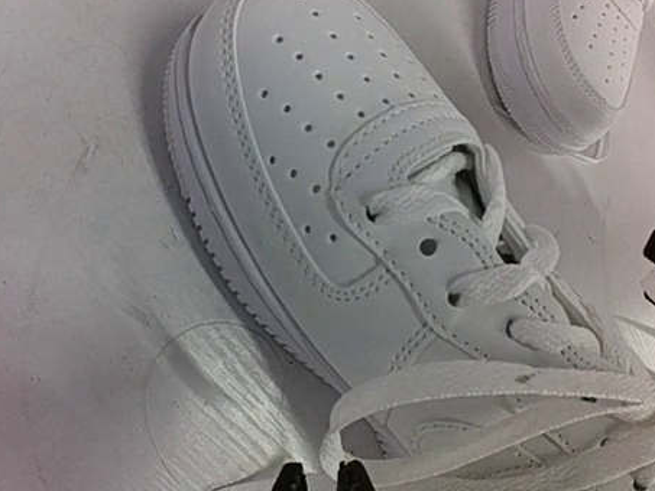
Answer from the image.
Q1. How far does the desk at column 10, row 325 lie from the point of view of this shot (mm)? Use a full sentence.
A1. Seen from the camera, the desk at column 10, row 325 lies at a depth of 131 millimetres.

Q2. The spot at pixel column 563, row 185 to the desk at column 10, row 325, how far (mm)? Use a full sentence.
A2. The Euclidean distance from the spot at pixel column 563, row 185 to the desk at column 10, row 325 measures 267 millimetres.

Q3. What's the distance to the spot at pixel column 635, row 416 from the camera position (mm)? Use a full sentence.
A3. The photo places the spot at pixel column 635, row 416 at a depth of 95 millimetres.

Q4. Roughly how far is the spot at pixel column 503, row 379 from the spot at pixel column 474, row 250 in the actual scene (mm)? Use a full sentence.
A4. A straight line from the spot at pixel column 503, row 379 to the spot at pixel column 474, row 250 would be 30 millimetres long.

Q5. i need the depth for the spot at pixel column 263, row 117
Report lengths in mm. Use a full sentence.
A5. The distance from the camera to the spot at pixel column 263, row 117 is 120 millimetres.

